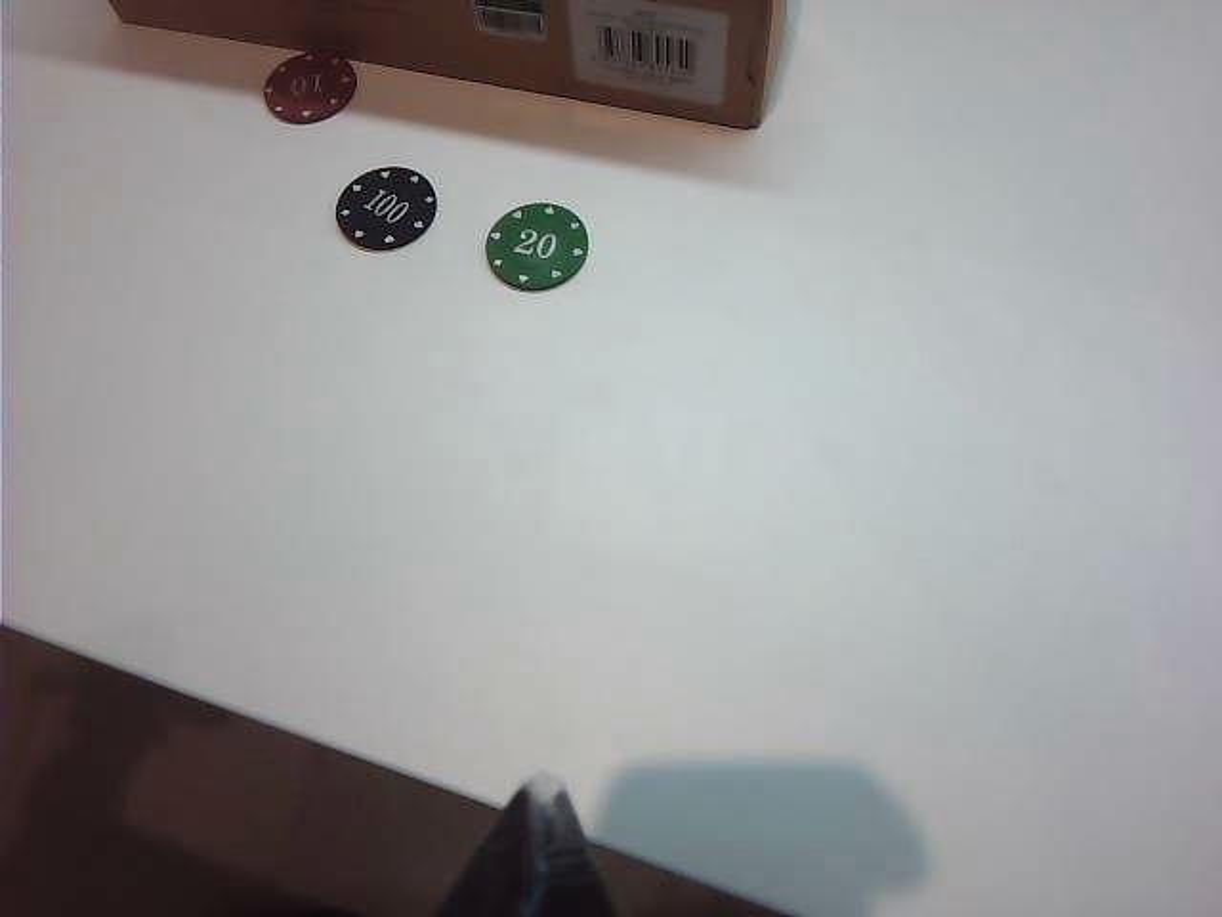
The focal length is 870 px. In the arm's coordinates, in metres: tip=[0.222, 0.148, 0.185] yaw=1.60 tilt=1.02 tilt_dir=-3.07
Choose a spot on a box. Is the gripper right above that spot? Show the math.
Box: pixel (457, 37)
Where the gripper would land: (631, 857)
Offset right in the image ≈ -0.071 m
Offset up in the image ≈ 0.292 m
Image right, in the arm's axes = (cos(yaw), sin(yaw)) = (cos(1.60), sin(1.60)) = (-0.029, 1.000)
Image up, in the arm's axes = (-sin(yaw), cos(yaw)) = (-1.000, -0.029)
Move = offset right × image right + offset up × image up = -0.071 × (-0.029, 1.000) + 0.292 × (-1.000, -0.029) = (-0.290, -0.079) m
Target = tip + move = (0.222, 0.148) + (-0.290, -0.079) = (-0.068, 0.069) m
Length of the move = √((-0.290)² + (-0.079)²) = 0.301 m
Lined up (within 0.02 m)? 0.301 ≥ 0.02, so no
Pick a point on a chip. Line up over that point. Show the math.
Chip: pixel (312, 86)
Where the gripper would land: (631, 857)
Offset right in the image ≈ -0.138 m
Offset up in the image ≈ 0.291 m
Image right, in the arm's axes = (cos(yaw), sin(yaw)) = (cos(1.60), sin(1.60)) = (-0.029, 1.000)
Image up, in the arm's axes = (-sin(yaw), cos(yaw)) = (-1.000, -0.029)
Move = offset right × image right + offset up × image up = -0.138 × (-0.029, 1.000) + 0.291 × (-1.000, -0.029) = (-0.287, -0.146) m
Target = tip + move = (0.222, 0.148) + (-0.287, -0.146) = (-0.065, 0.002) m
Length of the move = √((-0.287)² + (-0.146)²) = 0.322 m
Lined up before moving (within 0.02 m)? 0.322 ≥ 0.02, so no
